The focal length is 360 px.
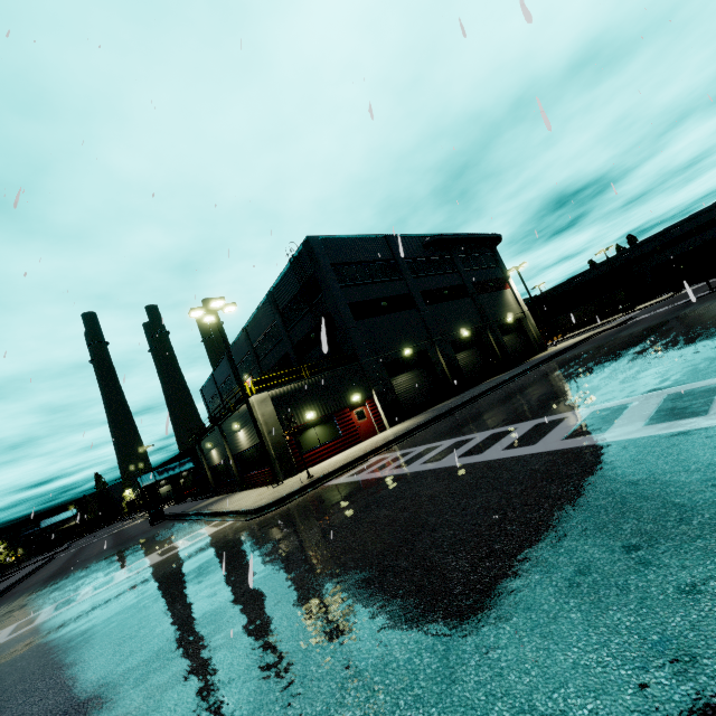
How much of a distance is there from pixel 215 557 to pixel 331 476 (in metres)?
5.92

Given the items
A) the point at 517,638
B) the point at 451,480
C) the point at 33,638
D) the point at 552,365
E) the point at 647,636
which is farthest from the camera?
the point at 552,365

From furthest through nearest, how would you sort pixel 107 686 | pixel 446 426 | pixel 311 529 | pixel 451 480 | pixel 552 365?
pixel 552 365
pixel 446 426
pixel 311 529
pixel 451 480
pixel 107 686

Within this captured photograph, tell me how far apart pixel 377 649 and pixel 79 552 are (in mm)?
49335

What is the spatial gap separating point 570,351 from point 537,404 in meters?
19.5

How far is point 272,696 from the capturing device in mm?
3248

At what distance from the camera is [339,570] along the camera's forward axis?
5383 mm

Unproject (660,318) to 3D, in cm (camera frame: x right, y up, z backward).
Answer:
(2029, 266, -2400)

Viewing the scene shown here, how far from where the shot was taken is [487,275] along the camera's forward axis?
1506 inches

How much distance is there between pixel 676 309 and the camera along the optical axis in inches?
1015

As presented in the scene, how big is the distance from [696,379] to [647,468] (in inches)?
172

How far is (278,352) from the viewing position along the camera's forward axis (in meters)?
34.1

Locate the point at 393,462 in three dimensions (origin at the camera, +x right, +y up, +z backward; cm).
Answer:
(123, -364, -1246)

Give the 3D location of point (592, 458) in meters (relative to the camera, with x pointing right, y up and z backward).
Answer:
(3.64, -1.55, -5.55)

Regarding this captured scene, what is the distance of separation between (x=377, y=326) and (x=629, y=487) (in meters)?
23.1

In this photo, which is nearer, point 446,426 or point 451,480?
point 451,480

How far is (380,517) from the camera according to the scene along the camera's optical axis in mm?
7039

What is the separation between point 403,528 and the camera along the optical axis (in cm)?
596

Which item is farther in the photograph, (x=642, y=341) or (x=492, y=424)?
(x=642, y=341)

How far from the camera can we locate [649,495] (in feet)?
12.8

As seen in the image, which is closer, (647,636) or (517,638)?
(647,636)

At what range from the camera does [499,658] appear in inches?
103

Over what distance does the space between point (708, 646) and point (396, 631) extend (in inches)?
91.7
